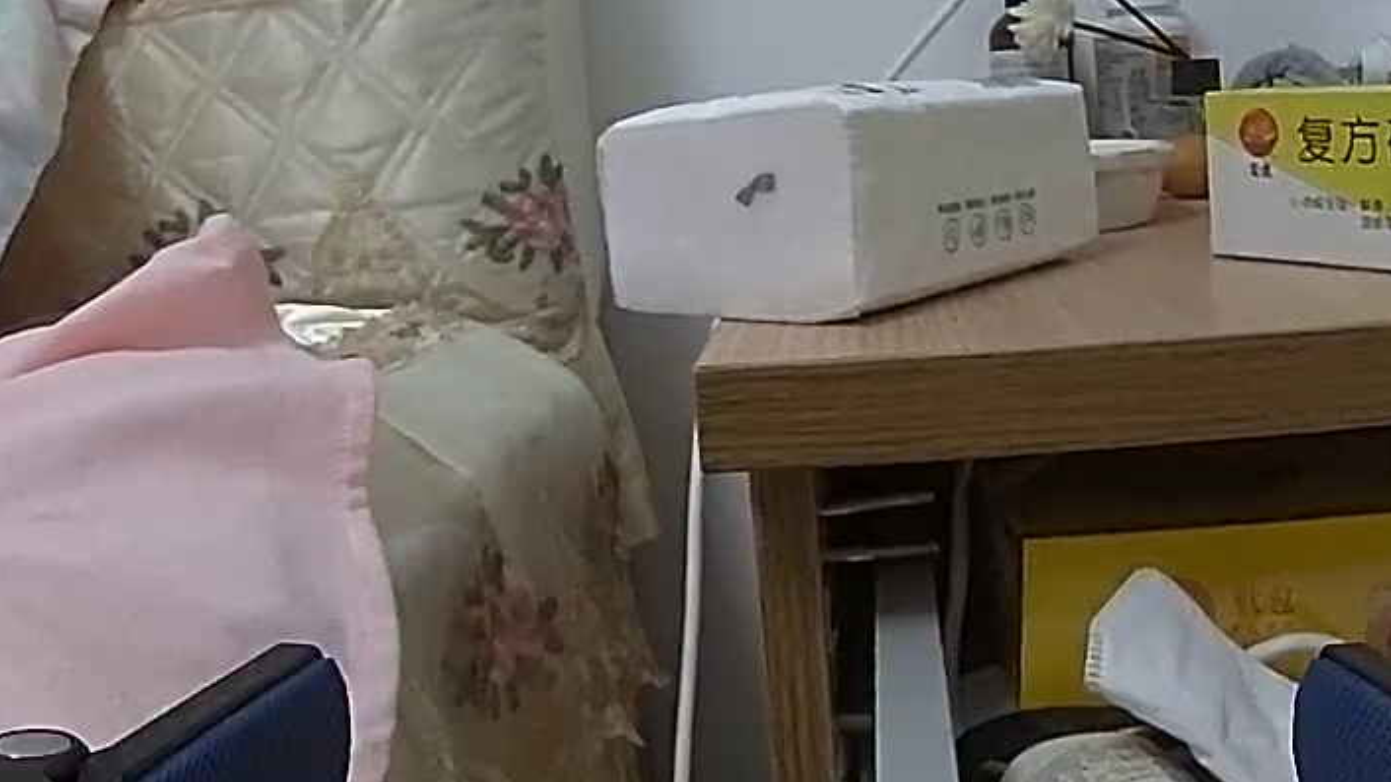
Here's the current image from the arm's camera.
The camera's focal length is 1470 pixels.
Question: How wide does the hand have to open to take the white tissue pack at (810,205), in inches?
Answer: 2.2

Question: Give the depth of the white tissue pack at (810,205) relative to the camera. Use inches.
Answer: 14.4

